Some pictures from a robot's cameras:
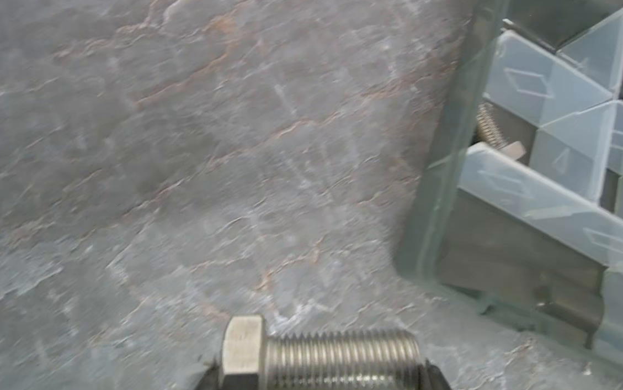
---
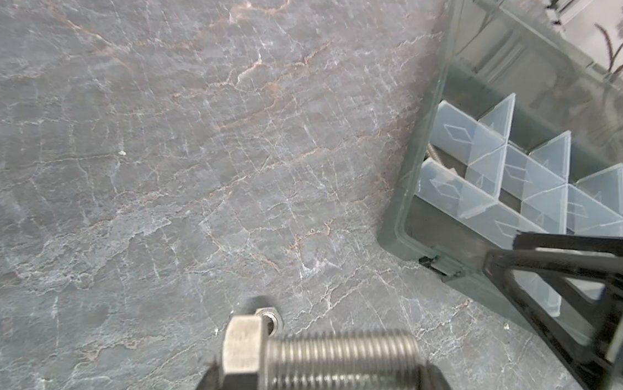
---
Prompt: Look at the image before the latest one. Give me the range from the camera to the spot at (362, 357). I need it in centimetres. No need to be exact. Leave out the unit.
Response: 9

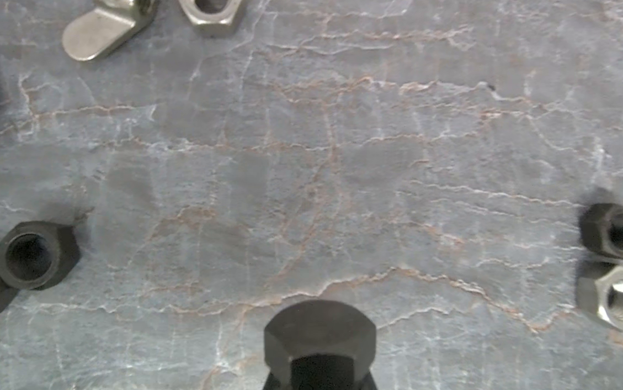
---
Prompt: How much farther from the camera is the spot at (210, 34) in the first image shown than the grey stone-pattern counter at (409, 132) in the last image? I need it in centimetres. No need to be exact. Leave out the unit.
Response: 6

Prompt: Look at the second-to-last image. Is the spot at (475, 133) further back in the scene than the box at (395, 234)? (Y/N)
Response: Y

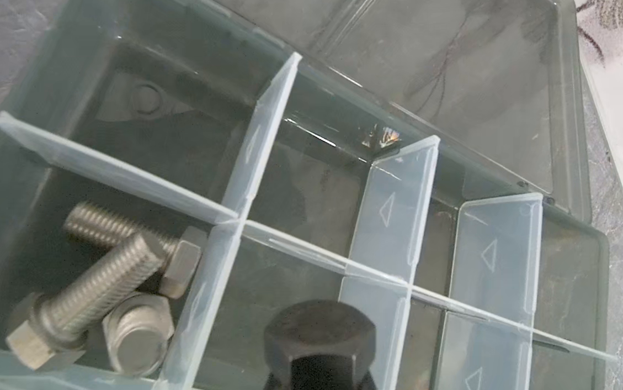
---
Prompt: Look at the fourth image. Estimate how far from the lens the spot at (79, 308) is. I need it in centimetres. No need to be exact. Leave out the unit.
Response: 13

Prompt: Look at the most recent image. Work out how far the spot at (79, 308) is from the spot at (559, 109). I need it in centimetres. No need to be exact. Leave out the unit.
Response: 33

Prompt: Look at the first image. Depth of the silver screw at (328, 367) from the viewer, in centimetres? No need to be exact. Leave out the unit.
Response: 9

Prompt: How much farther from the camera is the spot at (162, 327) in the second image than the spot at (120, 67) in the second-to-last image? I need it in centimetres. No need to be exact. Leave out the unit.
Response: 12

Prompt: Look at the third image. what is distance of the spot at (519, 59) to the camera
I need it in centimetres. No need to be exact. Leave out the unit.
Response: 17

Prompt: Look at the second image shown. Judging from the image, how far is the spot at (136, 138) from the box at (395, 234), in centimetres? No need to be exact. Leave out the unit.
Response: 22

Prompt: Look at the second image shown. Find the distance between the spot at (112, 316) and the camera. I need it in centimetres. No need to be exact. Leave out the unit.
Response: 26

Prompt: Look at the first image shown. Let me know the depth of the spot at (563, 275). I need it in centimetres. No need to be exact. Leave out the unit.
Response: 24

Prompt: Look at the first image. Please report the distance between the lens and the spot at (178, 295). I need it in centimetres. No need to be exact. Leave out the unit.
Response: 20

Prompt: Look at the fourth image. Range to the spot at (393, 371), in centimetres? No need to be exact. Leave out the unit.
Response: 14

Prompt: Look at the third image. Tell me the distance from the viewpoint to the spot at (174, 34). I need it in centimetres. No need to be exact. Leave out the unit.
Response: 15

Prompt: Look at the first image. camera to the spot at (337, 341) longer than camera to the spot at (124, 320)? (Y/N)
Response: N

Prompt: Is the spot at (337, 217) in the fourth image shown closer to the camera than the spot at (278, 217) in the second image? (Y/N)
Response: Y

